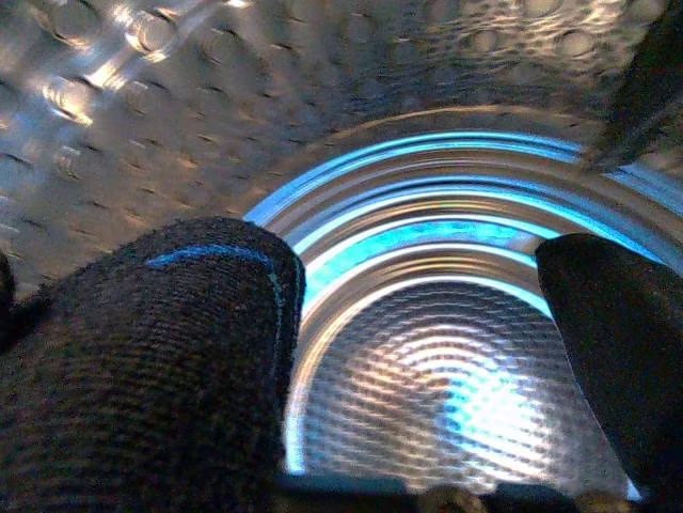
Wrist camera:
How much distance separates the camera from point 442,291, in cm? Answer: 45.3 cm
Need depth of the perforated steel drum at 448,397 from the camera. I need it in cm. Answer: 42.6 cm
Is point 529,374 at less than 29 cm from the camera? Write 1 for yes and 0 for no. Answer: 0
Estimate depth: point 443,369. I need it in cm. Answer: 43.2 cm
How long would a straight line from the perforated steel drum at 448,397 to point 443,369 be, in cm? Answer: 2.7 cm
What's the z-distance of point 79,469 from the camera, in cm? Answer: 4.9 cm
